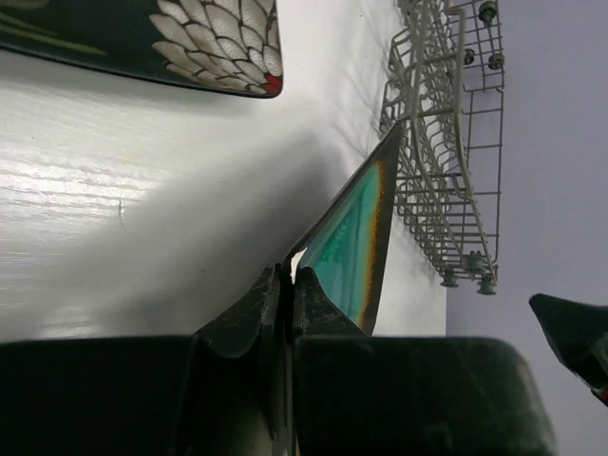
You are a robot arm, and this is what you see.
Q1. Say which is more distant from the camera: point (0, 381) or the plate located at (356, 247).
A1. The plate located at (356, 247) is further away.

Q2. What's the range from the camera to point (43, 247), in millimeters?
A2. 130 mm.

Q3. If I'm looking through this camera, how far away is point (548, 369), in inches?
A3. 26.2 in.

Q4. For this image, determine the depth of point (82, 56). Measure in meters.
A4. About 0.126 m from the camera.

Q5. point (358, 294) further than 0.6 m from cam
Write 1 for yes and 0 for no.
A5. 0

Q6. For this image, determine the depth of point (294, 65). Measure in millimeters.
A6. Its depth is about 267 mm.

